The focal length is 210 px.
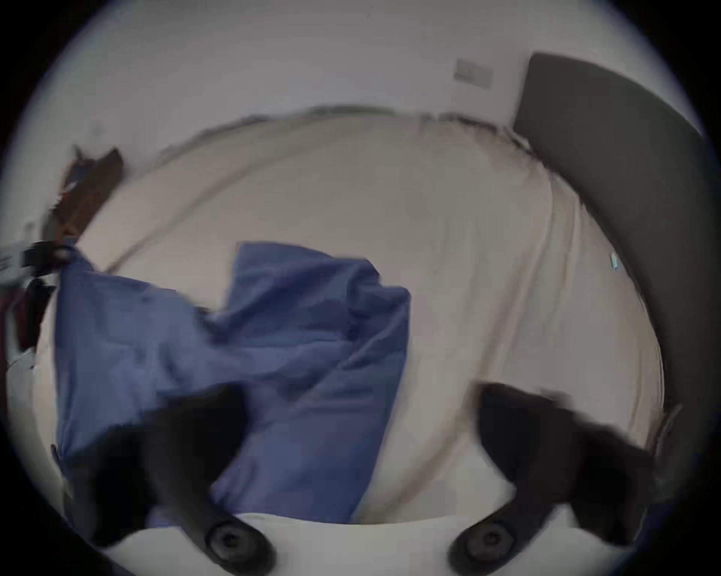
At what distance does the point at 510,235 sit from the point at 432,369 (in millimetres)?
214

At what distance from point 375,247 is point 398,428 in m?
0.168

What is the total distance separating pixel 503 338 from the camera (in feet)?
0.540

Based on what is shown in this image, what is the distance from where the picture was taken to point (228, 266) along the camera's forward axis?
0.675 ft

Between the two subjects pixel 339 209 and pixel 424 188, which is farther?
pixel 424 188

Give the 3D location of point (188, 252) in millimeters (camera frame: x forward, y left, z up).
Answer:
(219, 226, 48)

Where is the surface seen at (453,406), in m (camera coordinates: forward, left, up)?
(0.138, -0.071, -0.090)

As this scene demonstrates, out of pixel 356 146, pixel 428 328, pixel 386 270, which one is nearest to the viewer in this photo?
pixel 428 328

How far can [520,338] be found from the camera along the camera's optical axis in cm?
16.4

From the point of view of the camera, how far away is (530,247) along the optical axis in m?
0.225

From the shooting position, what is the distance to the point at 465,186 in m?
0.293

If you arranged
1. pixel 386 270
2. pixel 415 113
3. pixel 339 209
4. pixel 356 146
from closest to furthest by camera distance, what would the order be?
pixel 386 270, pixel 339 209, pixel 356 146, pixel 415 113

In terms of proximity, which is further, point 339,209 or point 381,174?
point 381,174

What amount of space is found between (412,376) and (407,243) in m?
0.137

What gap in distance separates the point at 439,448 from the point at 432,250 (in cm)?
18.6

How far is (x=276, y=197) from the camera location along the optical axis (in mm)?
270

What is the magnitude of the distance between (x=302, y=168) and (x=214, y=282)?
0.235 meters

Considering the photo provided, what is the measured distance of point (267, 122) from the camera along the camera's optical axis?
1.709 ft

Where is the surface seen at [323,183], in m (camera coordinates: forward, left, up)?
(0.284, 0.054, 0.152)

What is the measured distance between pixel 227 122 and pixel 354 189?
2.805 ft

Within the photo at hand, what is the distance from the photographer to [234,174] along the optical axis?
31.8 cm

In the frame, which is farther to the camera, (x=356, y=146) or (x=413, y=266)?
(x=356, y=146)

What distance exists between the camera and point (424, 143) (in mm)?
388
